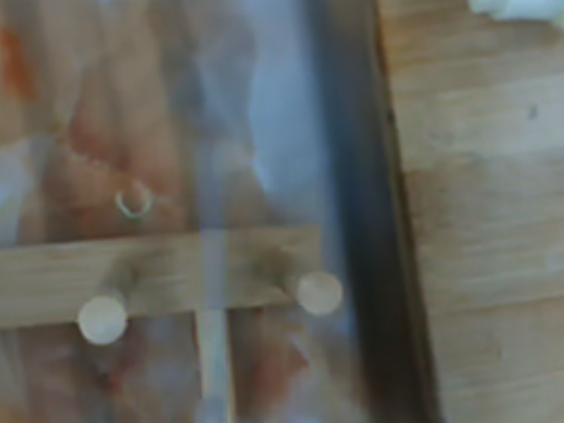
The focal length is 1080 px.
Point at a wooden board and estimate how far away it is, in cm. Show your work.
Location: (198, 270)
Edge pixels: (23, 249), (30, 326)
Span in the image = √((30 - 23)² + (326 - 249)²) = 77 px
Real span ≈ 2.1 cm
Depth = focal length · real span / span in the image = 1080 · 2.1 / 77 = 29.5 cm
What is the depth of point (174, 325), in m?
0.310
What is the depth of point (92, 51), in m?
0.304
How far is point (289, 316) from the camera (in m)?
0.313
